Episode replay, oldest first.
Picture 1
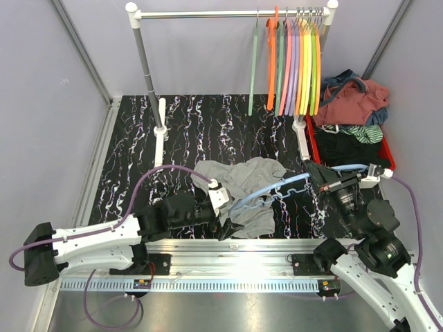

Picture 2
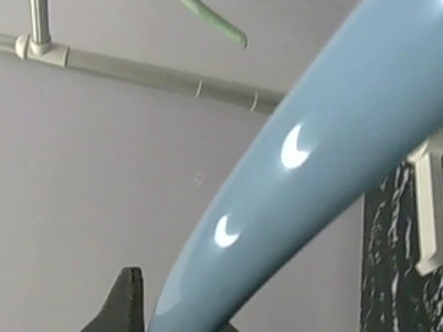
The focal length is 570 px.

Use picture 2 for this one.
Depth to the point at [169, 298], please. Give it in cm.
About 7.9 centimeters.
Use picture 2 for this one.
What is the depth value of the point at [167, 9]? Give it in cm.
About 93.6 centimeters from the camera.
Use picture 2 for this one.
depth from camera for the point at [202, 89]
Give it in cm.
About 73.4 centimeters.
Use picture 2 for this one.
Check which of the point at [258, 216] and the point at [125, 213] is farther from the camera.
I think the point at [125, 213].
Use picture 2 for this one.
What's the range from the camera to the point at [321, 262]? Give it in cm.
101.9 centimeters or so.
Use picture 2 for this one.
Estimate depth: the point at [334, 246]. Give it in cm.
The depth is 103.5 centimeters.
